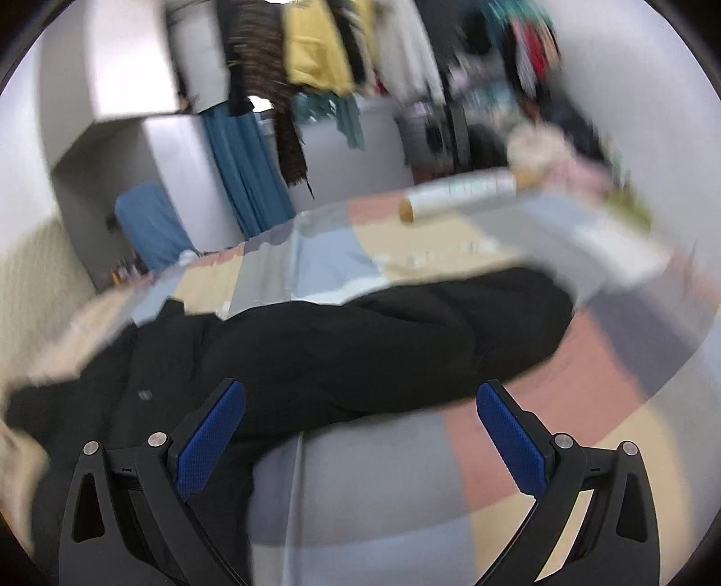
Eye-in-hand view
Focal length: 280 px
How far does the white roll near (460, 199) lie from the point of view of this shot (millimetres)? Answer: 563 mm
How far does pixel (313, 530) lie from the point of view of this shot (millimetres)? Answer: 170 mm
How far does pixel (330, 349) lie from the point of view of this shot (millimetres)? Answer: 240 mm
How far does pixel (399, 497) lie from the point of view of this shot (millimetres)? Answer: 185 mm
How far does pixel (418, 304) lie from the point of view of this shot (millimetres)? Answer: 259 mm
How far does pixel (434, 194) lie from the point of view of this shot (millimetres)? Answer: 561 mm
